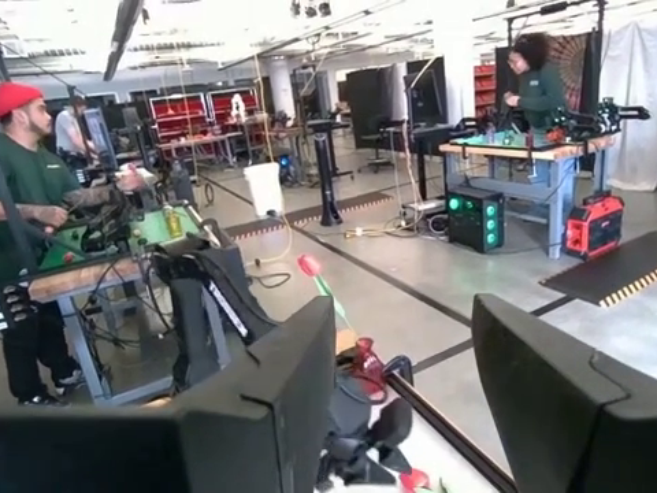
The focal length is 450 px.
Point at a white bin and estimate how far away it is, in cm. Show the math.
Pixel: (262, 173)
Edge pixels: (260, 165), (268, 209)
Apparent size = sqrt((268 - 260)^2 + (209 - 165)^2) = 45 px
Real size: about 53.1 cm
Depth = focal length * real size / apparent size = 450 * 53.1 / 45 = 531.0 cm
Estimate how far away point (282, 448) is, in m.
0.068
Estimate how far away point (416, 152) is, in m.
4.422
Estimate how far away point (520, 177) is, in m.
3.590
